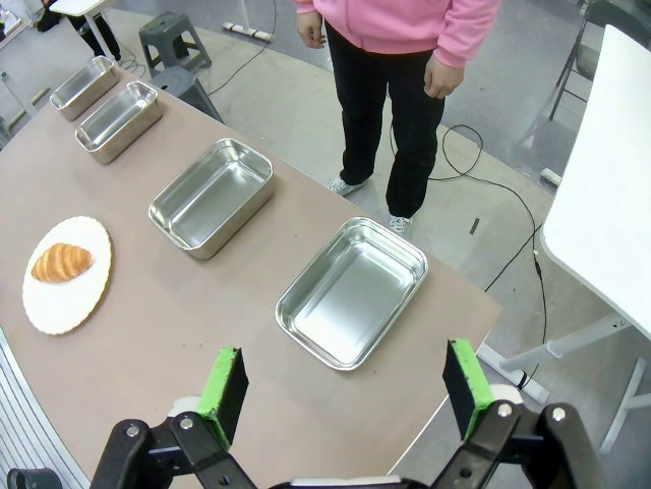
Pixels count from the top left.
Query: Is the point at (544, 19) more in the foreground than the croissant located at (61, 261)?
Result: no
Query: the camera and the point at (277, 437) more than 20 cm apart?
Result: yes
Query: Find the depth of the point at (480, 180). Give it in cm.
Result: 163.7 cm
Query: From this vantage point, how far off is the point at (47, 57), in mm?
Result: 2558 mm
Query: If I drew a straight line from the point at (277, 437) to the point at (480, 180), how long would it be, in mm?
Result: 1566 mm
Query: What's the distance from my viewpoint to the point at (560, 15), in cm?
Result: 234.8 cm
